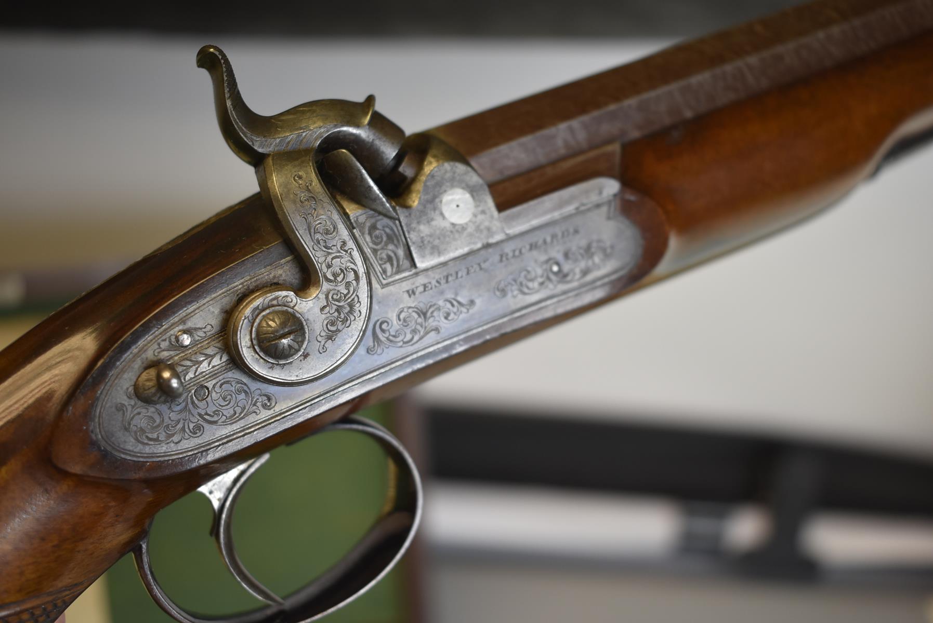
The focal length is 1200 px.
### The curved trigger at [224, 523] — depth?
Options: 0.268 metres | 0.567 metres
0.268 metres

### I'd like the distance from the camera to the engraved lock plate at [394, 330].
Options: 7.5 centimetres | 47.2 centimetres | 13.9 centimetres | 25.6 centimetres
25.6 centimetres

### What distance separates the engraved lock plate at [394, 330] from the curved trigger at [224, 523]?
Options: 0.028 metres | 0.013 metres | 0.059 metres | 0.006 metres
0.059 metres

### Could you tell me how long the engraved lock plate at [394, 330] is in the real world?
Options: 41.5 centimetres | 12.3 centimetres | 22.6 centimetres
12.3 centimetres

